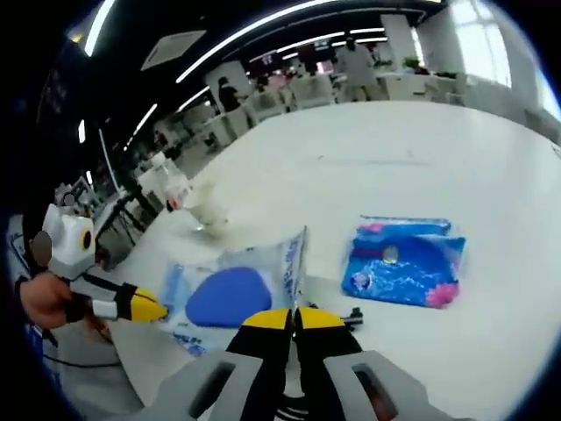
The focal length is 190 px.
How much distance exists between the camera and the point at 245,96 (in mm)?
2583

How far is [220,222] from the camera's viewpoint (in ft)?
0.972

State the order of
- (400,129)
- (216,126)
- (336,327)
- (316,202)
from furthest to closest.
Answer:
(216,126) > (400,129) > (316,202) > (336,327)

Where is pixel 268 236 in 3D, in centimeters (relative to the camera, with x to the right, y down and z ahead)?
(-2.9, 2.7, 27.0)

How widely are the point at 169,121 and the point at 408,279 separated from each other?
5411 millimetres

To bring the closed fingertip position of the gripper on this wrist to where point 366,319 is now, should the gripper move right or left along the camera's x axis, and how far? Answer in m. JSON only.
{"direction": "right", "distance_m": 0.062}

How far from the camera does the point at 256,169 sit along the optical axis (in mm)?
460

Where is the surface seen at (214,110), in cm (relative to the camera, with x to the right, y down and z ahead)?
(-180.2, -261.4, 367.6)

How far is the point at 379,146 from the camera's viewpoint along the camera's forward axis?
356 millimetres

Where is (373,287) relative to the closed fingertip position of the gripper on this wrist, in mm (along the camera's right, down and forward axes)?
(72, 13, 32)

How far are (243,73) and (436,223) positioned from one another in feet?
15.634

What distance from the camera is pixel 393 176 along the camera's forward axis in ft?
0.893

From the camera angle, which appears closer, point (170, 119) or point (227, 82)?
point (227, 82)

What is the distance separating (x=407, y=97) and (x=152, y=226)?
10.394ft

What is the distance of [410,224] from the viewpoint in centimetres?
17.8

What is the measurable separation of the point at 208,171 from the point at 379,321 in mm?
661

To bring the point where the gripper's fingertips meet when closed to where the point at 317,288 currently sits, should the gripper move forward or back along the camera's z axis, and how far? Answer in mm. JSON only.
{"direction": "forward", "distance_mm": 61}

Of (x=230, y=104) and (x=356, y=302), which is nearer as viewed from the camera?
(x=356, y=302)

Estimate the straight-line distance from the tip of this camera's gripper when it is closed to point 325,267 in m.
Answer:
0.081

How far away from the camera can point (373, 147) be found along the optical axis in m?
0.357

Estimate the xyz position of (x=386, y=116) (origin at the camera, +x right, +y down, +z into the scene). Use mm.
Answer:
(323, -338, 487)

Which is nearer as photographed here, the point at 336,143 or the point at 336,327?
the point at 336,327

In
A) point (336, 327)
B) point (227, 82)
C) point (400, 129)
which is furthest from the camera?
point (227, 82)

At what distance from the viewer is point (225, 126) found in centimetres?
316.4

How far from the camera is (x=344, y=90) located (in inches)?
80.48

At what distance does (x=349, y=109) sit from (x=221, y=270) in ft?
2.456

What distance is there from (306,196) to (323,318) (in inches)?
9.37
